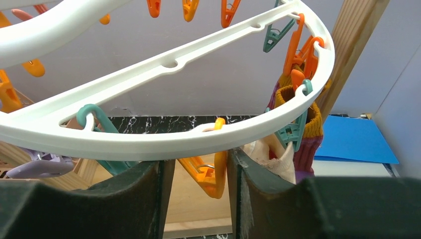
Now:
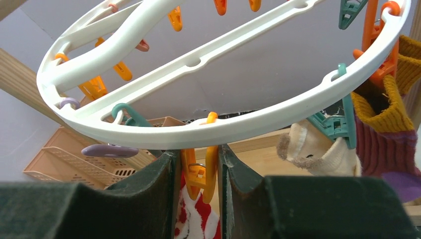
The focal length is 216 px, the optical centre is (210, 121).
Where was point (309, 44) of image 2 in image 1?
[236, 62]
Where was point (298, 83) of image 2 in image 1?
[222, 96]
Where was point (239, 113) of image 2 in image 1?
[161, 117]
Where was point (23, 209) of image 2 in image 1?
on the gripper
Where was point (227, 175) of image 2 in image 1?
on the gripper
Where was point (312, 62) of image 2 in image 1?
[236, 79]
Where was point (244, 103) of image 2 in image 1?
[169, 108]
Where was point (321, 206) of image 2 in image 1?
on the gripper
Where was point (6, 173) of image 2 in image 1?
out of view
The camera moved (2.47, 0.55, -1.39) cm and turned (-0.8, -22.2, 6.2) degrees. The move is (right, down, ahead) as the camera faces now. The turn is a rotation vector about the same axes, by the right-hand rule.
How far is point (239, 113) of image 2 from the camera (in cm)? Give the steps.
In image 1: (161, 117)
Lens distortion: small
With the camera's turn undone = (161, 117) rotated by (0.8, 22.2, -6.2) degrees = (245, 115)
Shift in x = 245 - 239 = 6 px, too small to triangulate
Depth by eye ≈ 79.2 cm
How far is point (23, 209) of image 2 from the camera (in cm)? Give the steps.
In image 1: it moves with the camera, so can't triangulate
Depth by eye ≈ 3.1 cm
